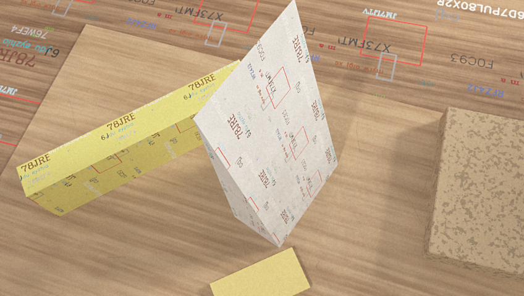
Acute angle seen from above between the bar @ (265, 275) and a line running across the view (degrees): 23
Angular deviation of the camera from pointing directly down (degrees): 24
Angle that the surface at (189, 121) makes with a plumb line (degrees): 0
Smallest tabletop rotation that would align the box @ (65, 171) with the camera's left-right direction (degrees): 28
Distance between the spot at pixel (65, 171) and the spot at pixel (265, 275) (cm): 16
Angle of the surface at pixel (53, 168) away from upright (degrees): 90
